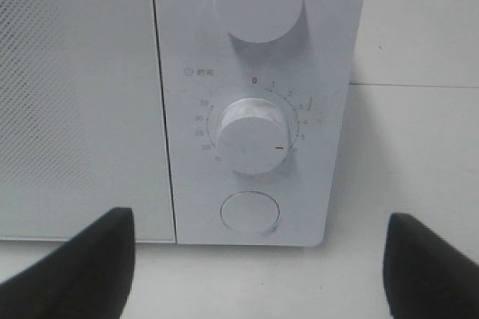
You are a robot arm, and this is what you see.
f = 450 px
measured depth of the round door button (inches) = 11
